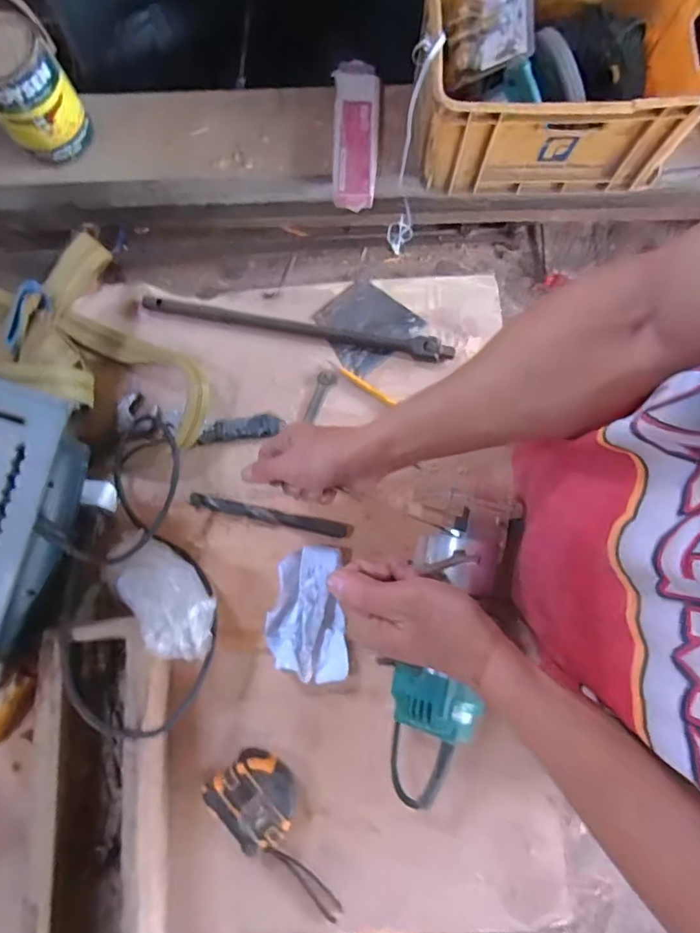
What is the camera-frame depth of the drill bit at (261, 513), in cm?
55.9
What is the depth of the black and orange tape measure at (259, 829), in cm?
48.0
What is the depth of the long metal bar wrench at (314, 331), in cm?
60.4
